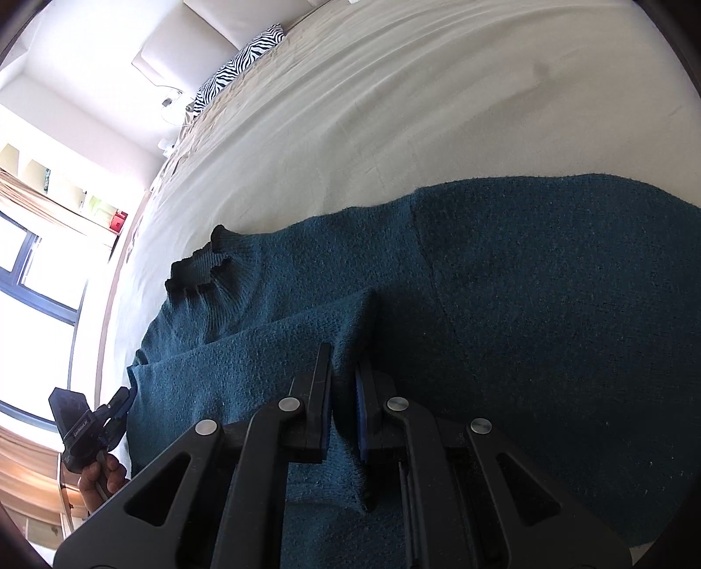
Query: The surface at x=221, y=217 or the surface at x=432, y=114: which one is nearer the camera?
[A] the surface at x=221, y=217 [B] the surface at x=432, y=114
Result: [B]
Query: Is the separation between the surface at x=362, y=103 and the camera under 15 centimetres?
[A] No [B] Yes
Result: [A]
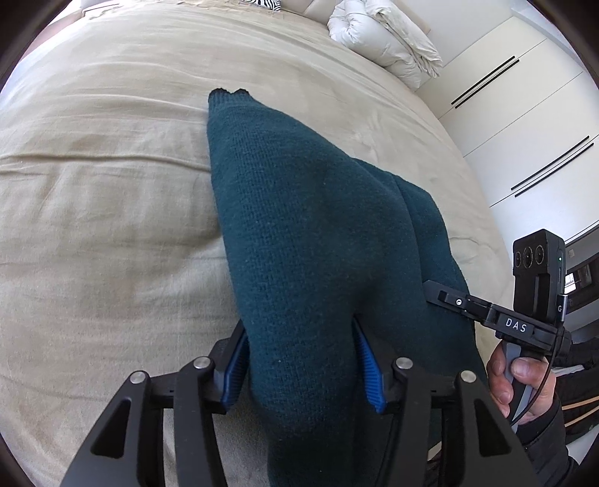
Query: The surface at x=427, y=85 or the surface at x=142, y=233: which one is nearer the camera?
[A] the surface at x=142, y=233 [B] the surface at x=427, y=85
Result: [A]
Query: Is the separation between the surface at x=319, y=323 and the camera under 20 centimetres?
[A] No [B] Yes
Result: [B]
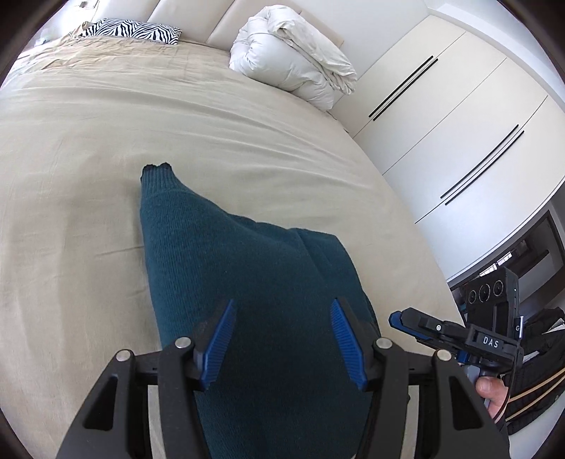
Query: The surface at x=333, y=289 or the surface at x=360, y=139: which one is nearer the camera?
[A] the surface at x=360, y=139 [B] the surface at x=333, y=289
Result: [B]
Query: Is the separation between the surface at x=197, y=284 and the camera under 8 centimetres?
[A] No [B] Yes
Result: [A]
